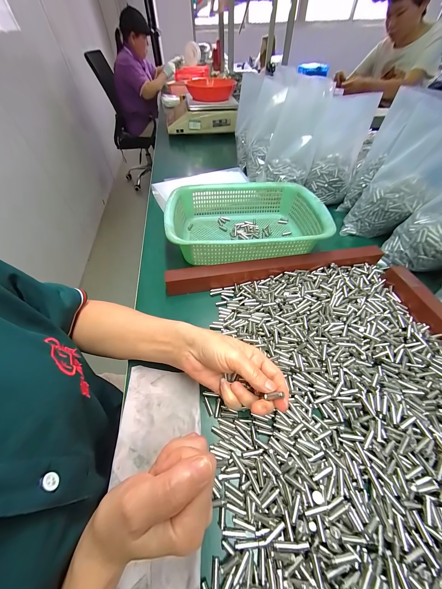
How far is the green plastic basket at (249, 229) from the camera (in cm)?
42.7
